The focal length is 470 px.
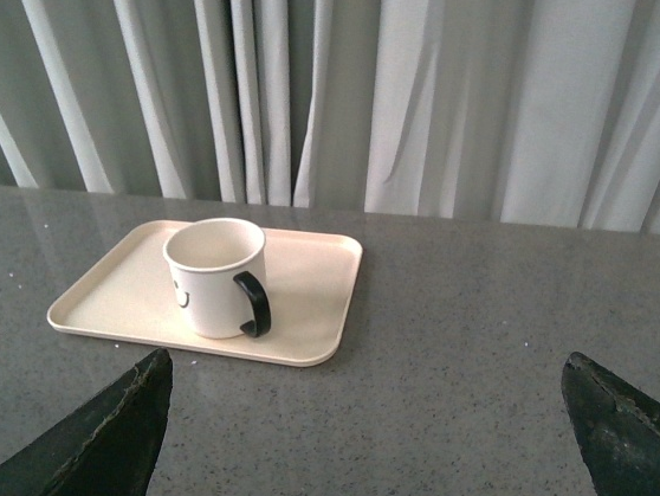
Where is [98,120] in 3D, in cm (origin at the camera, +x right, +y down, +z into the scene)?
(-34.3, -18.9, 69.8)

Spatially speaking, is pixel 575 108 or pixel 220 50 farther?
pixel 220 50

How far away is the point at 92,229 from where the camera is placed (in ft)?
2.140

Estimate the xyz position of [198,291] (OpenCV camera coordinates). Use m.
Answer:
(-0.117, 0.039, 0.417)

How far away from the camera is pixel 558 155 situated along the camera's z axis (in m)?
0.578

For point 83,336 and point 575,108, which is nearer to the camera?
point 83,336

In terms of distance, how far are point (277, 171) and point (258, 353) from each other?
319 mm

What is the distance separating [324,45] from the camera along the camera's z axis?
56.6 centimetres

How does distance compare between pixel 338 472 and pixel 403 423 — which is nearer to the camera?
pixel 338 472

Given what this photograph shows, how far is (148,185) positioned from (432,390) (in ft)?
1.881

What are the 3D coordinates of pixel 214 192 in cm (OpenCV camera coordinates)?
(-18.2, -8.7, 74.3)

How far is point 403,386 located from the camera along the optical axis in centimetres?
40.2

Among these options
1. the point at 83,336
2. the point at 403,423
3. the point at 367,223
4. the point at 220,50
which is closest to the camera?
the point at 403,423

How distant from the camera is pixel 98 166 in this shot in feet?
2.388

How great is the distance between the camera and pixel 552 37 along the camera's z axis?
51.1 centimetres

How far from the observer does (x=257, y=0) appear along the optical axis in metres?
0.550

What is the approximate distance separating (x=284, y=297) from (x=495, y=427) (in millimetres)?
245

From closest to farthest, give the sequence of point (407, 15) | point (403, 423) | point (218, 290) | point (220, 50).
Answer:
1. point (403, 423)
2. point (218, 290)
3. point (407, 15)
4. point (220, 50)

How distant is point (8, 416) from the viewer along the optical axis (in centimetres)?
37.8

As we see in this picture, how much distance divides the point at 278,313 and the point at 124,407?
41.1 cm

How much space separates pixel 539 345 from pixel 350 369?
183 mm

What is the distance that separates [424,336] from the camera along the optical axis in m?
0.457

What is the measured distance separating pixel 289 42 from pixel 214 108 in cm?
13.4
